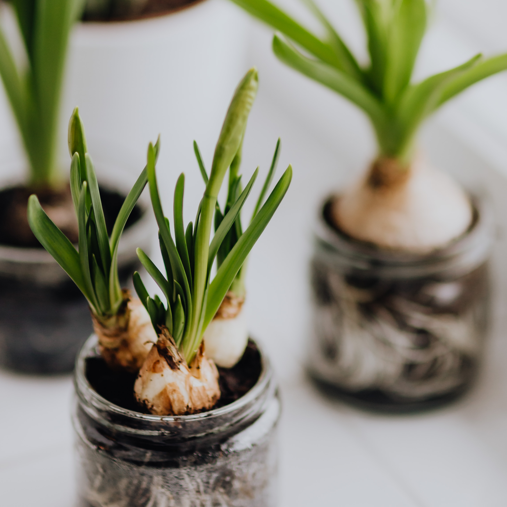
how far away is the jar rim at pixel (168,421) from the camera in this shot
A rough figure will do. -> Approximately 53 centimetres.
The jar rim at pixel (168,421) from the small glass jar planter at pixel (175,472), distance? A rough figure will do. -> That's roughly 2 centimetres.
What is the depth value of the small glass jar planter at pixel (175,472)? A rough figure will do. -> 54 centimetres or so.
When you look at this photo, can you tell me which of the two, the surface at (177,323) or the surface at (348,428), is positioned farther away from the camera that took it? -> My answer is the surface at (348,428).
